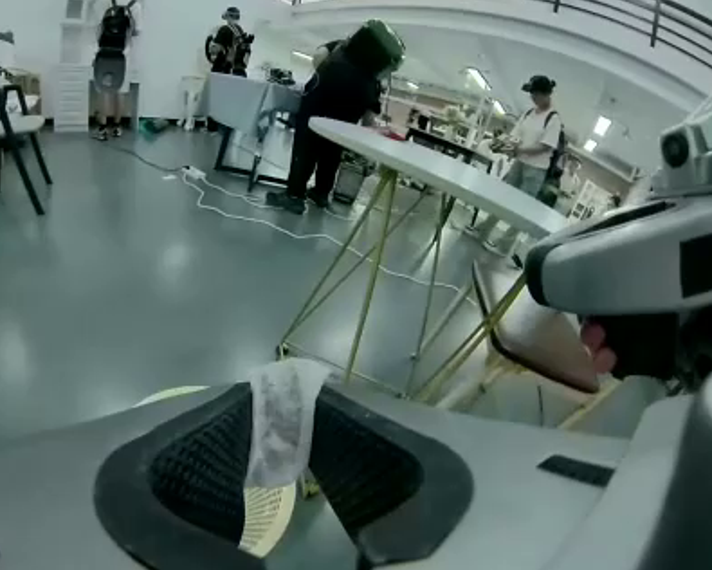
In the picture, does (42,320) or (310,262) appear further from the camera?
(310,262)

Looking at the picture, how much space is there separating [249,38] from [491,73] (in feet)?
15.243

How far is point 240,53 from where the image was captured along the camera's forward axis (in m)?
2.546

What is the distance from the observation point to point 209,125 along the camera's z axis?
10.500ft

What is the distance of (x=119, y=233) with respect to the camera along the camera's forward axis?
0.934 meters

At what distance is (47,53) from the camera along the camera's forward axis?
3.517 ft

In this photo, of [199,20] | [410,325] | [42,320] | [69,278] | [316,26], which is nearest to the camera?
[42,320]

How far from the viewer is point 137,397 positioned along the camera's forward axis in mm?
542

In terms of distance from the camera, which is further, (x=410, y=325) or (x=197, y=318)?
(x=410, y=325)

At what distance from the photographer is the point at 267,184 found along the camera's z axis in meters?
2.057

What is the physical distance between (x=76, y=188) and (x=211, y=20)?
3.604 meters

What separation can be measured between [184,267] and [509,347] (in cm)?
110.8

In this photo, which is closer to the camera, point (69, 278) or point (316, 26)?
point (69, 278)

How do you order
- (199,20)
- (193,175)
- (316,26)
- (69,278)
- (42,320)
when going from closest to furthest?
(42,320)
(69,278)
(193,175)
(199,20)
(316,26)

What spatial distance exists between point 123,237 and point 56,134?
2.529 meters

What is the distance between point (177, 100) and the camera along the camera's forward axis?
2.818 meters

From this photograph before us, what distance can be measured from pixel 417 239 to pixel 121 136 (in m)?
3.253

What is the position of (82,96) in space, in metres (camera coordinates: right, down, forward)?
(-2.868, -2.062, 1.549)

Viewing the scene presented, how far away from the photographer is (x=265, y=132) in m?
1.452

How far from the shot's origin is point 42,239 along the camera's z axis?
0.670 meters

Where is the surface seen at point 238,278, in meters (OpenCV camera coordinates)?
(-0.483, -0.019, 1.068)

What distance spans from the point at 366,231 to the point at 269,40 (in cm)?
547.2

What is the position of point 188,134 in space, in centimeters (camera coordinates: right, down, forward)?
(-208.5, -196.2, 273.5)
